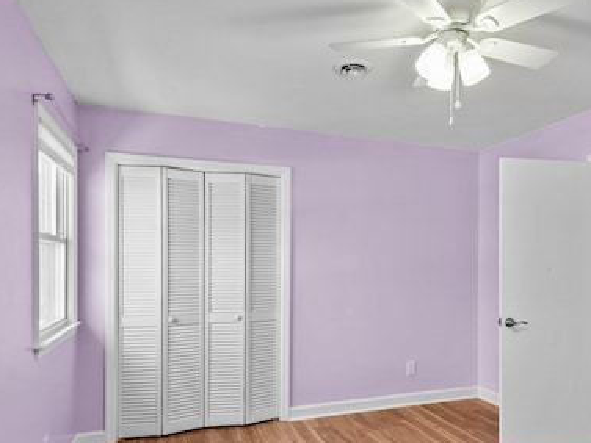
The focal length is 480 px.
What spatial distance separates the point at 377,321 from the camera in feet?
13.5

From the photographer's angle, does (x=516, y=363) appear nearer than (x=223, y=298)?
Yes

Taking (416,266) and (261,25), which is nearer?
(261,25)

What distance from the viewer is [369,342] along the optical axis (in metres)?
4.09

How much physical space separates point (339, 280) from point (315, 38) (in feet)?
7.13

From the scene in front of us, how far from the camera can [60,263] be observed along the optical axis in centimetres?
329

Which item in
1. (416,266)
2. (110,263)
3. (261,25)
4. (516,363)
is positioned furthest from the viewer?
(416,266)

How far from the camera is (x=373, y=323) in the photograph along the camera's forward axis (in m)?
4.12

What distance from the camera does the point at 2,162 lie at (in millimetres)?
2056

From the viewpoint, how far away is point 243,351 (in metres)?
3.76

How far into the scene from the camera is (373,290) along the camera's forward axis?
13.6 ft

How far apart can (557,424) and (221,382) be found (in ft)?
8.15

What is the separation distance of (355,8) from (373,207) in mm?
2281

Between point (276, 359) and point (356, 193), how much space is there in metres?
1.56

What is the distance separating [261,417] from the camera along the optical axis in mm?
3766

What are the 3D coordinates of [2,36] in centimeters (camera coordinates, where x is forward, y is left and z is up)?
(208, 109, 69)

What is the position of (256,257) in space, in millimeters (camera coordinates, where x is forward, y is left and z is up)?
(3886, 295, -297)

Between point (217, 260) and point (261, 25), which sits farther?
point (217, 260)

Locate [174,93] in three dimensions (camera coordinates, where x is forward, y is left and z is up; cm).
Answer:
(330, 75, 81)

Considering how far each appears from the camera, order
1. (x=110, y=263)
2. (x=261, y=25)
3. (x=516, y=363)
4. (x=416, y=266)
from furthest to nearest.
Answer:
(x=416, y=266)
(x=110, y=263)
(x=516, y=363)
(x=261, y=25)

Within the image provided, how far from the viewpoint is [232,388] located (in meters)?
3.73

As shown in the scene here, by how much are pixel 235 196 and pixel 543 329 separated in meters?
2.48

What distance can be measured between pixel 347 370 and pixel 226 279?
1290 millimetres
